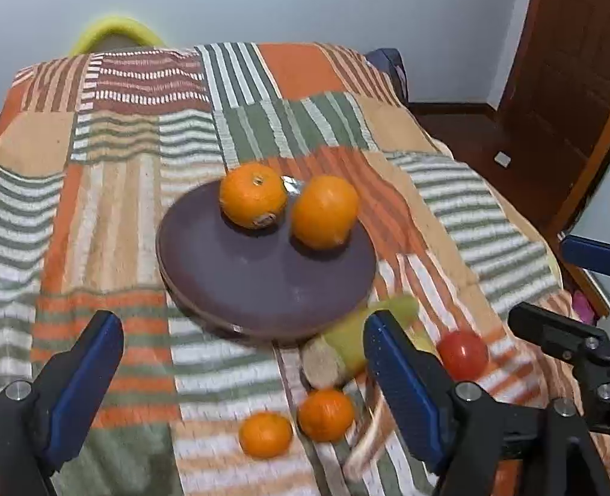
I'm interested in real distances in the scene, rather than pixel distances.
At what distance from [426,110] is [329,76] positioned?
5.023 ft

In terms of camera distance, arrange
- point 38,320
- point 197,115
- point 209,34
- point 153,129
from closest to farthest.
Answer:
point 38,320
point 153,129
point 197,115
point 209,34

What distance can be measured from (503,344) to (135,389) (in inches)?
12.34

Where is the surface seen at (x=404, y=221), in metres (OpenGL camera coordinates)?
(0.106, 0.027, -0.381)

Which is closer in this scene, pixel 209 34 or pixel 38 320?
pixel 38 320

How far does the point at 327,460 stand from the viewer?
0.21 m

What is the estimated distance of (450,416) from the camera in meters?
0.07

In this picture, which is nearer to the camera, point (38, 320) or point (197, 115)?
point (38, 320)

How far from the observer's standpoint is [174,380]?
9.26 inches

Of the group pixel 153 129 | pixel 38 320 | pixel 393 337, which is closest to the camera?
pixel 393 337

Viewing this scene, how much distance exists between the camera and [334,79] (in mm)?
554

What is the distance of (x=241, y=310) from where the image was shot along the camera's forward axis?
0.901 ft

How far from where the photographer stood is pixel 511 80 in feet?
5.86

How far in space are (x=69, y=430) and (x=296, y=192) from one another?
12.93 inches

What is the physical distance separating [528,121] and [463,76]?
462 mm

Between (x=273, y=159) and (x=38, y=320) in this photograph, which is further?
(x=273, y=159)

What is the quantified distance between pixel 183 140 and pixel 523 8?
7.016 feet

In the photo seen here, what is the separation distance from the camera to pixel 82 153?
38.0 centimetres

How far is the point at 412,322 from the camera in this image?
29.0 centimetres

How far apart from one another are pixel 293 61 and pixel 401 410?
1.986 ft

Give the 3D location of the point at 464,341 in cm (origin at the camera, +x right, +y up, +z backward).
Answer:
(12.6, -7.4, -26.5)

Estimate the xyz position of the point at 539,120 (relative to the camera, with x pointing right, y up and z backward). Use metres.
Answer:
(1.353, 0.665, -1.689)

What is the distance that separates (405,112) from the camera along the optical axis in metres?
0.59
